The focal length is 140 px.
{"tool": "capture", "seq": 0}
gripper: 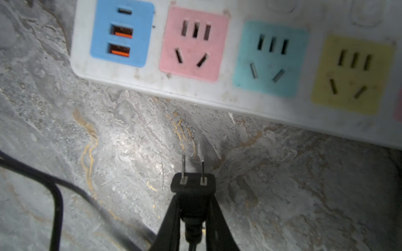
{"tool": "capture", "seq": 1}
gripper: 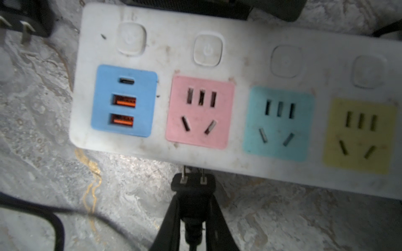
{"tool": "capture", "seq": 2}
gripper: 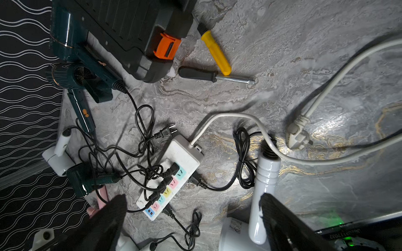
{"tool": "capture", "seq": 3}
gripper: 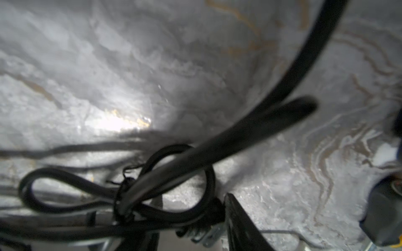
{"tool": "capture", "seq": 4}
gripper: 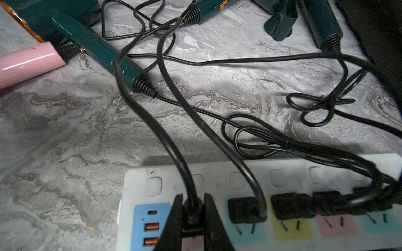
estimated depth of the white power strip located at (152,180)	5 inches
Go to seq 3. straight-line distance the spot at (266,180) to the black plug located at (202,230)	2 inches
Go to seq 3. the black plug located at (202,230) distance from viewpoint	4 inches
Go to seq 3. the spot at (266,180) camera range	4 inches
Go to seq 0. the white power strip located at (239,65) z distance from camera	3 inches
